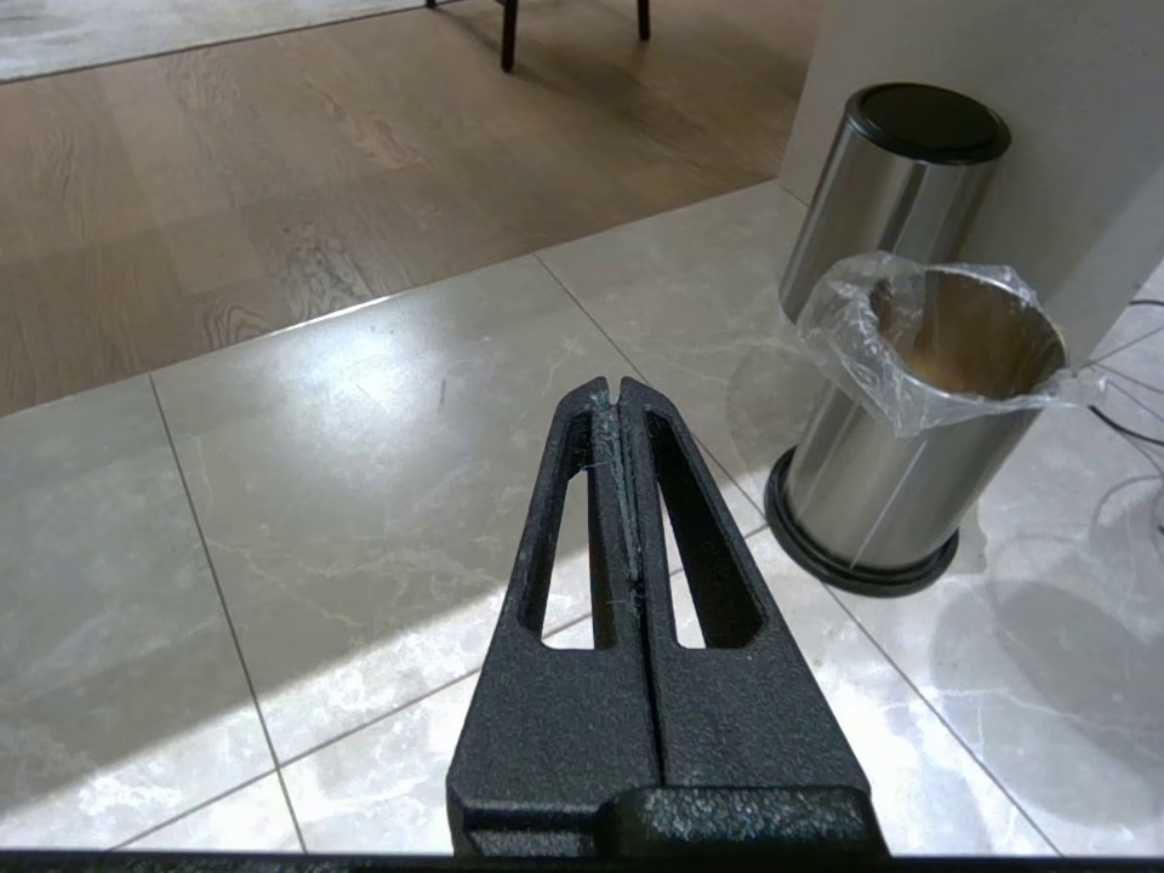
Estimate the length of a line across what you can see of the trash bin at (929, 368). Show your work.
True size ≈ 36.4 cm
Opposite edges: (782, 545), (1012, 271)
Size in the image = √((1012 − 782)² + (545 − 271)²) = 358 px
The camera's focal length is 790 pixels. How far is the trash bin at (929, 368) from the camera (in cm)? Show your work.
Distance = focal length × true size / size in the image = 790 × 36.4 / 358 = 80.3 cm
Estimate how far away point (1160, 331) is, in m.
1.167
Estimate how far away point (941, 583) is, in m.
0.880
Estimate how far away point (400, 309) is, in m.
1.157
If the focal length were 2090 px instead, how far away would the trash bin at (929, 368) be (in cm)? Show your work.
Distance = focal length × true size / size in the image = 2090 × 36.4 / 358 = 212.5 cm
